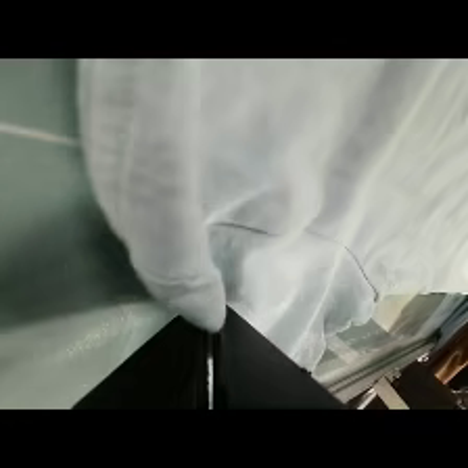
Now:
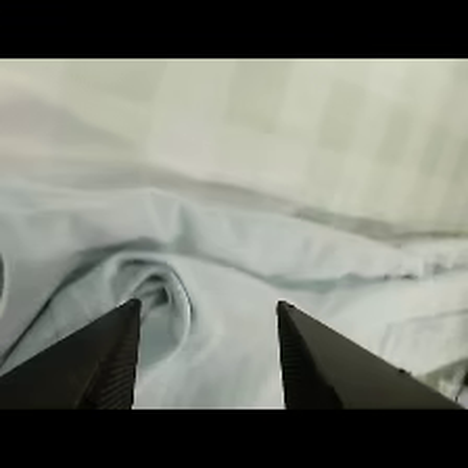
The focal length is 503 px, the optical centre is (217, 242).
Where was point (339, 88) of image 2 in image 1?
out of view
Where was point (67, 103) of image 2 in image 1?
out of view
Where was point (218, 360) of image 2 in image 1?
out of view
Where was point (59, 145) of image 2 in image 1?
out of view
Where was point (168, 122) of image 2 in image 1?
out of view
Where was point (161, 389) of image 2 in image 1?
out of view
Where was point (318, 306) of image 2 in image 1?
out of view
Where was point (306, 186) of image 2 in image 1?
out of view
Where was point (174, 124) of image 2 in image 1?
out of view
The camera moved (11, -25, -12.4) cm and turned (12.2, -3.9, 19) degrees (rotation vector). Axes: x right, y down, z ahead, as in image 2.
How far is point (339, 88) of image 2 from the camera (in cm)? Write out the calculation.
In image 1: out of view, so can't triangulate
Depth ≈ 28.8 cm
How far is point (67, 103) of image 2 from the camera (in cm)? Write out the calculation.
In image 1: out of view, so can't triangulate
Depth ≈ 17.4 cm
